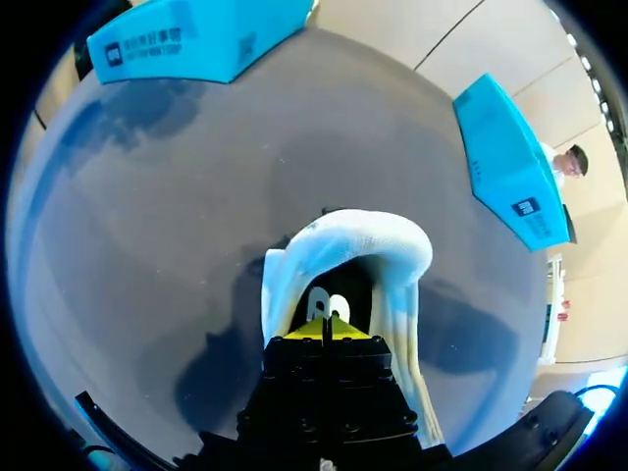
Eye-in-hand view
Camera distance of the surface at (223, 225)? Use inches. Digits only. 6.2
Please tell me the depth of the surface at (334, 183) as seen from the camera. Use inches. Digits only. 7.9
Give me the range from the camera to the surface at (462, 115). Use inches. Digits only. 12.9
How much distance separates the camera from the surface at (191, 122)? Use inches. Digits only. 6.4
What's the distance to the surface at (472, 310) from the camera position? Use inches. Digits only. 9.2
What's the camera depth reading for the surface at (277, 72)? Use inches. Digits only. 8.4
